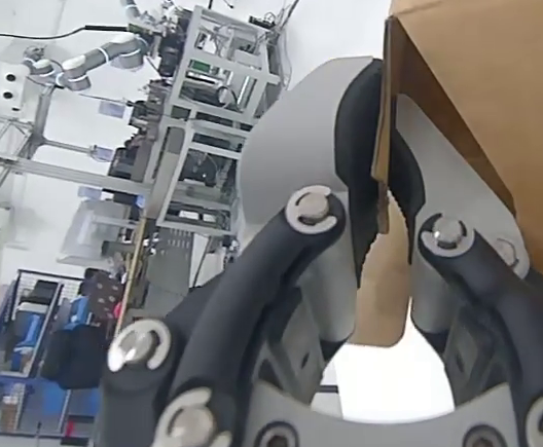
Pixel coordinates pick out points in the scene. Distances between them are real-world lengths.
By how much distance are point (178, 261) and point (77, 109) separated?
201.0 centimetres

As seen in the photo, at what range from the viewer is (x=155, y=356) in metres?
0.080

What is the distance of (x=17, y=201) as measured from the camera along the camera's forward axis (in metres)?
5.819

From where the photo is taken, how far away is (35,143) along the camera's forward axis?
4397mm

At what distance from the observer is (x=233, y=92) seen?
4.006 m

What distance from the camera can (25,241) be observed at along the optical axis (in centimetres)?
579.6

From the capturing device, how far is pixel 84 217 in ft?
14.029

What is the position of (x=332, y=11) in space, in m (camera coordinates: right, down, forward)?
(0.362, -1.345, 2.992)

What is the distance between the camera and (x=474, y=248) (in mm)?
82

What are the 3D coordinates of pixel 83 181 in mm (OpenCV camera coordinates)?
(-1452, -346, 4221)

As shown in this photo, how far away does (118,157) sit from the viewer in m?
4.652

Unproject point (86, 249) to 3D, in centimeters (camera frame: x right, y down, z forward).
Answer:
(-136.3, 16.7, 416.1)

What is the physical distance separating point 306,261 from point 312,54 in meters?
3.376

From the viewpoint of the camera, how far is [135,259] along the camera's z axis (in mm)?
4074

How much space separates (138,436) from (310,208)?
0.129ft
